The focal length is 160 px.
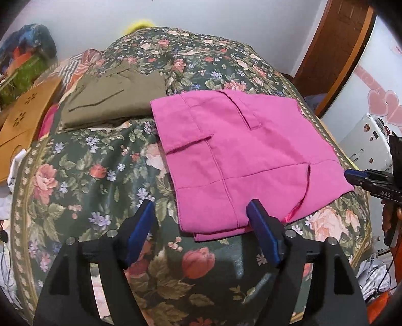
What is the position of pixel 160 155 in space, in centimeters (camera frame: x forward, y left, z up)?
(19.2, 5.0, 0.9)

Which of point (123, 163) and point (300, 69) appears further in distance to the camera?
point (300, 69)

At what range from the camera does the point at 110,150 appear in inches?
7.34

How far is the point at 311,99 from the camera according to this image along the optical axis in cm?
138.8

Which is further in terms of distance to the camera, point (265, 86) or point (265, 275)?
point (265, 86)

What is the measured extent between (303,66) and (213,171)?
247.4 centimetres

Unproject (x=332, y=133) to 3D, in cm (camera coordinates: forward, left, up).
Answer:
(103.7, -118.8, 26.6)

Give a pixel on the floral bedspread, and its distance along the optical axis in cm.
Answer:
(80, 181), 15.3 cm

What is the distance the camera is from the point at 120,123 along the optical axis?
0.801 ft

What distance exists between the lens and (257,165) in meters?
0.135

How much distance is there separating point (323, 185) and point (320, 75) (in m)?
2.233

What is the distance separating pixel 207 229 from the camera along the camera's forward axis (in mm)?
113

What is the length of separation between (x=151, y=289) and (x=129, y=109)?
0.253 meters

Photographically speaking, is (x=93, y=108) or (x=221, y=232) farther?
(x=93, y=108)

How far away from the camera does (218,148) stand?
147 millimetres

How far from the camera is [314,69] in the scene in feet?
4.618

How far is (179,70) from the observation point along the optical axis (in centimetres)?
32.0

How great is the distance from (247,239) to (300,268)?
0.069m
